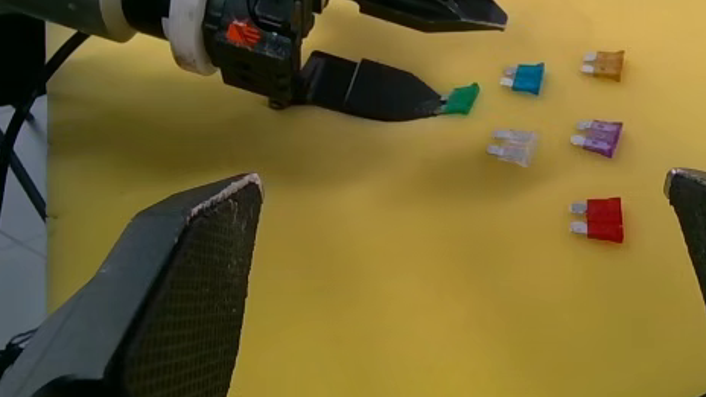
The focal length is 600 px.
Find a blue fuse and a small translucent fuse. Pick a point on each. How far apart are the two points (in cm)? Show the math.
Blue fuse: pixel (525, 78), depth ≈ 28.3 cm
Small translucent fuse: pixel (600, 63), depth ≈ 28.8 cm
Gap in the image plane ≈ 3.8 cm
Depth gap = 28.8 − 28.3 = 0.5 cm
Distance = √(gap in the image plane² + depth gap²) = √(3.8² + 0.5²) = 3.8 cm
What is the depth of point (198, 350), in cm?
7.3
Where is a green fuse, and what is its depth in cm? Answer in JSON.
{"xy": [461, 101], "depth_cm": 27.8}
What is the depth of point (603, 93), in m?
0.277
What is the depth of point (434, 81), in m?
0.290
